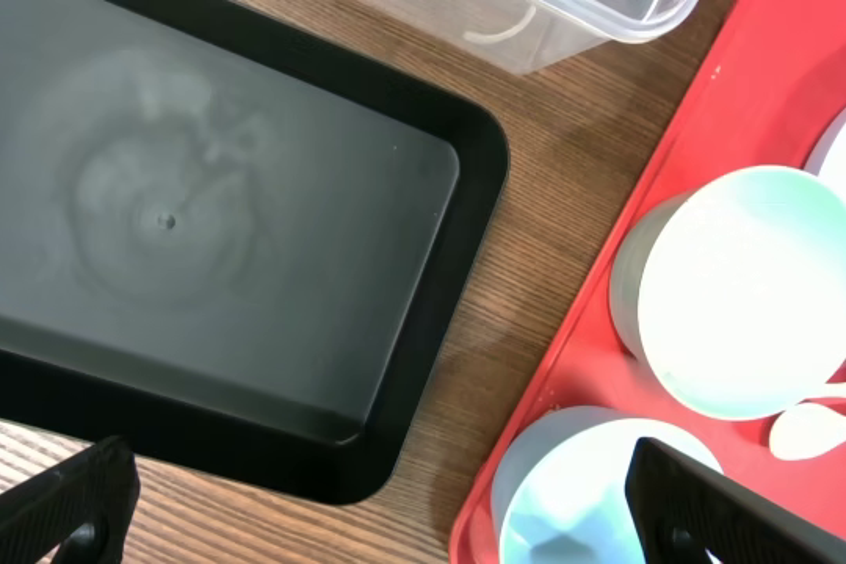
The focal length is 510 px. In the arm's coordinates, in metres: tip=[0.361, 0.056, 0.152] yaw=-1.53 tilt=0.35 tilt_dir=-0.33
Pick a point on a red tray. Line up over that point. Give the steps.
Red tray: pixel (798, 55)
Where the gripper would land: (341, 308)
Offset right in the image ≈ 0.243 m
Offset up in the image ≈ 0.134 m
Image right, in the arm's axes = (cos(yaw), sin(yaw)) = (cos(-1.53), sin(-1.53)) = (0.041, -0.999)
Image up, in the arm's axes = (-sin(yaw), cos(yaw)) = (0.999, 0.041)
Move = offset right · image right + offset up · image up = 0.243 · (0.041, -0.999) + 0.134 · (0.999, 0.041) = (0.144, -0.237) m
Target = tip + move = (0.361, 0.056) + (0.144, -0.237) = (0.505, -0.181) m
Distance to move = √(0.144² + (-0.237)²) = 0.277 m
Already lined up (within 0.02 m)? 0.277 ≥ 0.02, so no
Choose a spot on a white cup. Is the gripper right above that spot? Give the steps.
White cup: pixel (741, 276)
Where the gripper would land: (341, 308)
Offset right in the image ≈ 0.219 m
Offset up in the image ≈ 0.016 m
Image right, in the arm's axes = (cos(yaw), sin(yaw)) = (cos(-1.53), sin(-1.53)) = (0.041, -0.999)
Image up, in the arm's axes = (-sin(yaw), cos(yaw)) = (0.999, 0.041)
Move = offset right · image right + offset up · image up = 0.219 · (0.041, -0.999) + 0.016 · (0.999, 0.041) = (0.025, -0.218) m
Target = tip + move = (0.361, 0.056) + (0.025, -0.218) = (0.386, -0.162) m
Distance to move = √(0.025² + (-0.218)²) = 0.219 m
Lined up (within 0.02 m)? 0.219 ≥ 0.02, so no
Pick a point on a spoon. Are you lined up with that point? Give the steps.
Spoon: pixel (812, 428)
Where the gripper would land: (341, 308)
Offset right in the image ≈ 0.275 m
Offset up in the image ≈ -0.074 m
Image right, in the arm's axes = (cos(yaw), sin(yaw)) = (cos(-1.53), sin(-1.53)) = (0.041, -0.999)
Image up, in the arm's axes = (-sin(yaw), cos(yaw)) = (0.999, 0.041)
Move = offset right · image right + offset up · image up = 0.275 · (0.041, -0.999) + (-0.074) · (0.999, 0.041) = (-0.063, -0.278) m
Target = tip + move = (0.361, 0.056) + (-0.063, -0.278) = (0.298, -0.222) m
Distance to move = √((-0.063)² + (-0.278)²) = 0.285 m
Lined up (within 0.02 m)? 0.285 ≥ 0.02, so no
